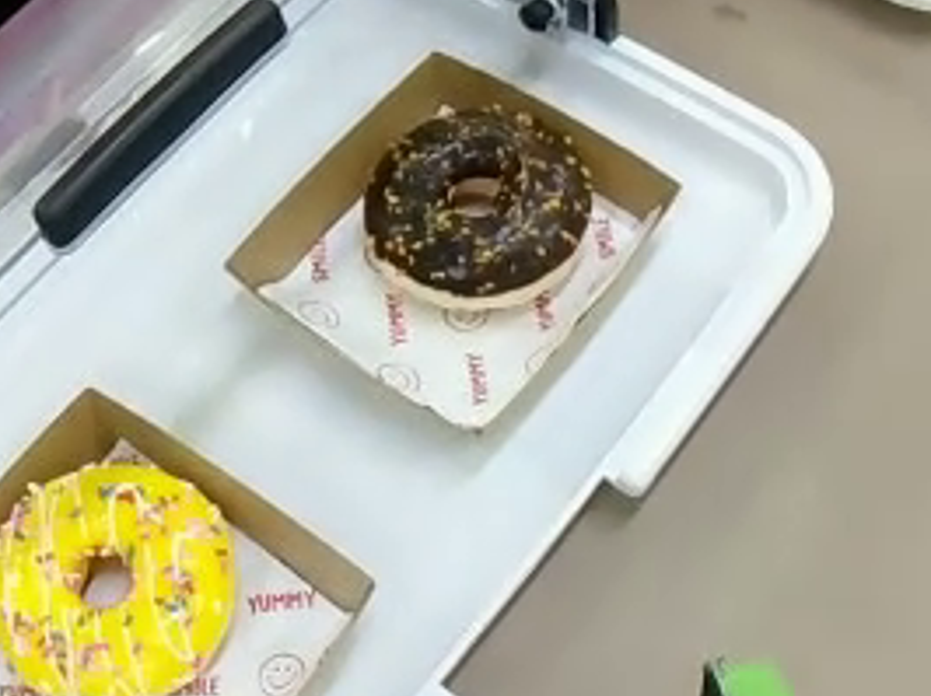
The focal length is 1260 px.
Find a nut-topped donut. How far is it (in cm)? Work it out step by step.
Pixel: (477, 201)
Edge pixels: (365, 206), (589, 206)
Size in the image = 589 − 365 = 224 px
Physical size ≈ 9.2 cm
Depth = focal length × physical size ÷ size in the image = 1260 × 9.2 ÷ 224 = 51.8 cm
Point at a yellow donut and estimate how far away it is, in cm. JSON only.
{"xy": [120, 655], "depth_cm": 43.7}
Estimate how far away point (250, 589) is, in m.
0.47
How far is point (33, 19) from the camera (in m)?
0.39
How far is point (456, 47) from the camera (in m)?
0.59
